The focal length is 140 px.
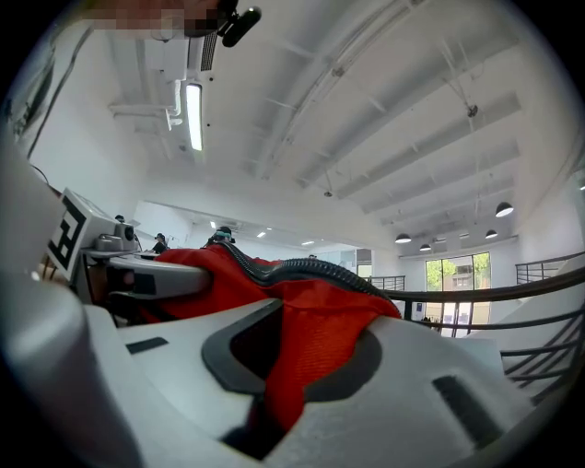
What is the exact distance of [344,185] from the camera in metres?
4.282

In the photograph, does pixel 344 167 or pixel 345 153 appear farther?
pixel 344 167

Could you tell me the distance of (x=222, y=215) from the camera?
3222 millimetres

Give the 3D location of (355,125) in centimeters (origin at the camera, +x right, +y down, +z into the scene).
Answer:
(121.3, -209.6, 212.5)

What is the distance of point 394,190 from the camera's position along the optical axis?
3.935 m

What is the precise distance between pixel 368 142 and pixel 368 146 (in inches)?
6.11

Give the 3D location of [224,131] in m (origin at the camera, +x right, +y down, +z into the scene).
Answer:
(-1.413, -2.105, 2.285)

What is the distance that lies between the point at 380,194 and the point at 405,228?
3151mm

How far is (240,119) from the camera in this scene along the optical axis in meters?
2.051

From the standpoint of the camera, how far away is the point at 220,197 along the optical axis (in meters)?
3.244

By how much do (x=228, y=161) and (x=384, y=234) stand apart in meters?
7.023

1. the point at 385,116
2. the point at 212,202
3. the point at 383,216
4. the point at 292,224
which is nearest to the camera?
the point at 385,116

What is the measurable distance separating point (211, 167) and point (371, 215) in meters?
6.319

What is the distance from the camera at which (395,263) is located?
6.484 m

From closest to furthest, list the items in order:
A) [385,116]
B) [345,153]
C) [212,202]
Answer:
[385,116] < [345,153] < [212,202]

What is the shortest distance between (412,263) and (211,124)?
10.288m

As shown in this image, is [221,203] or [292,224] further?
[292,224]

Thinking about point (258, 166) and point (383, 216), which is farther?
point (383, 216)

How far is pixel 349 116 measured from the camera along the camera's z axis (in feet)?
6.400

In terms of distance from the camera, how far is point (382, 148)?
8.382 feet

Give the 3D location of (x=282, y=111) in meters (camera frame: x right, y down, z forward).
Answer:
(-0.177, -2.048, 1.864)

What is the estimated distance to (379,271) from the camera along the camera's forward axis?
5821mm

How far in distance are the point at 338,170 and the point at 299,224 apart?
1917 mm
